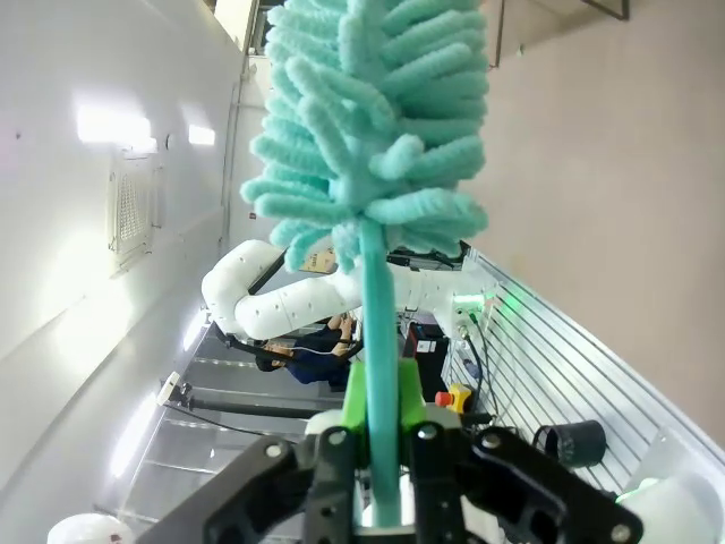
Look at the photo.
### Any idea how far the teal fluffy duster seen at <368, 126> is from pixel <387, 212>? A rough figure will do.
25 millimeters

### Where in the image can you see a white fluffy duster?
I can't see the white fluffy duster here.

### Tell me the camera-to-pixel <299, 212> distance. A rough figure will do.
117 millimeters

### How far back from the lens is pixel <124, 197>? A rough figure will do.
2619 millimeters

